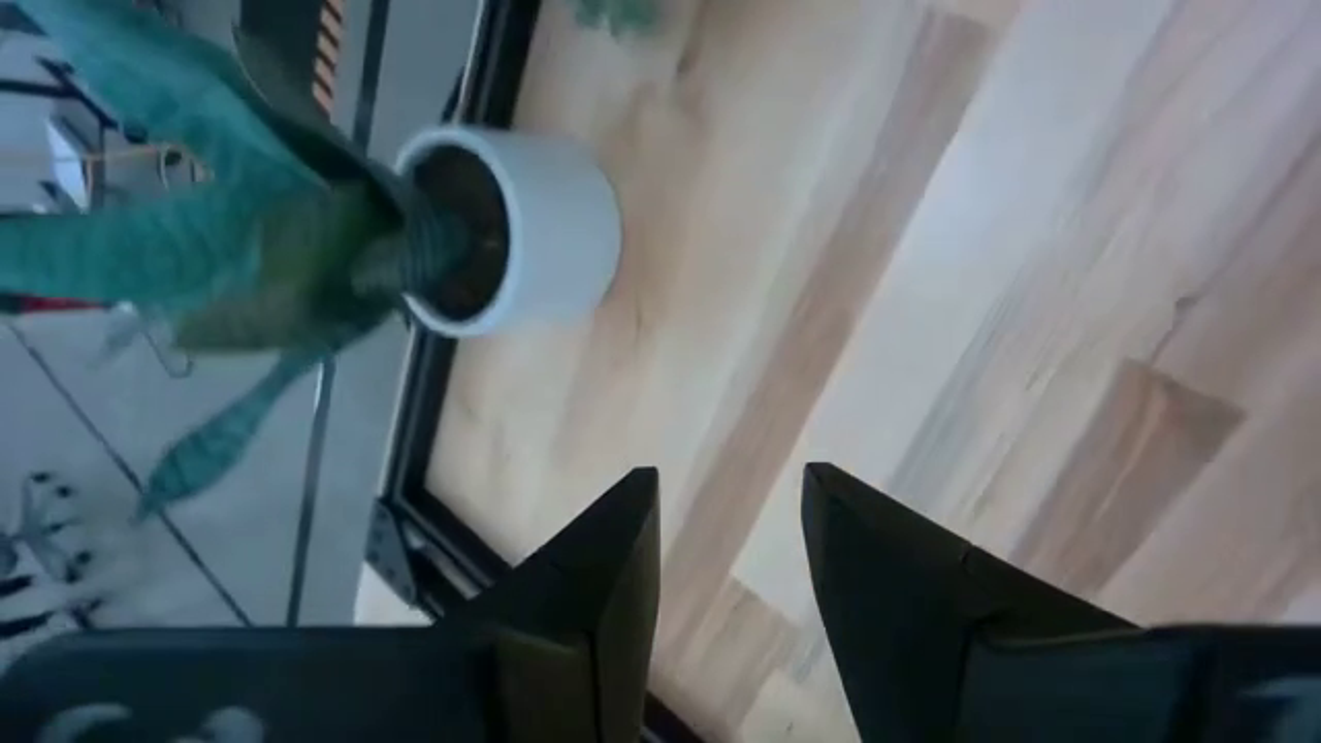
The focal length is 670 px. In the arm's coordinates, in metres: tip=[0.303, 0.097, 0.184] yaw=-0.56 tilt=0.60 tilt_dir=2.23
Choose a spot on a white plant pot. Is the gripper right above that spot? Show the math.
White plant pot: pixel (512, 223)
Spot straight below the gripper: (953, 364)
Error right in the image ≈ -0.170 m
Error up in the image ≈ 0.059 m
Image right, in the arm's axes = (cos(yaw), sin(yaw)) = (cos(-0.56), sin(-0.56)) = (0.847, -0.531)
Image up, in the arm's axes = (-sin(yaw), cos(yaw)) = (0.531, 0.847)
Move = error right × image right + error up × image up = -0.170 × (0.847, -0.531) + 0.059 × (0.531, 0.847) = (-0.113, 0.140) m
Goal = tip + move = (0.303, 0.097) + (-0.113, 0.140) = (0.190, 0.237) m
Distance to move = √((-0.113)² + 0.140²) = 0.180 m
Lined up (within 0.02 m)? 0.180 ≥ 0.02, so no
